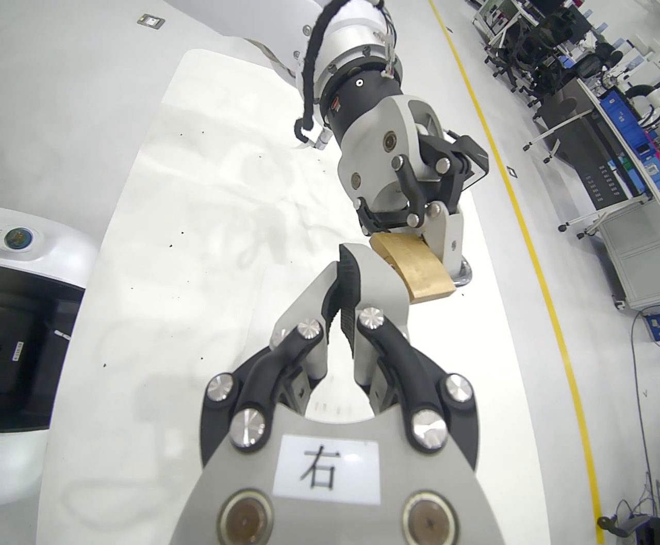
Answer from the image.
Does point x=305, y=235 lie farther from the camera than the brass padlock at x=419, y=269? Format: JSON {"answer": true}
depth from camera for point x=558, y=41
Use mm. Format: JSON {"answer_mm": 3203}
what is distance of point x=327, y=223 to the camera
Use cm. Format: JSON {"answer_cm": 36.6}
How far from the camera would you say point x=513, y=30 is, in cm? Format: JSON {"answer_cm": 346.5}
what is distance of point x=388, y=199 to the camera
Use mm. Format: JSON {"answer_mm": 161}
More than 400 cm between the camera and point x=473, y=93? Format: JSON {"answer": false}
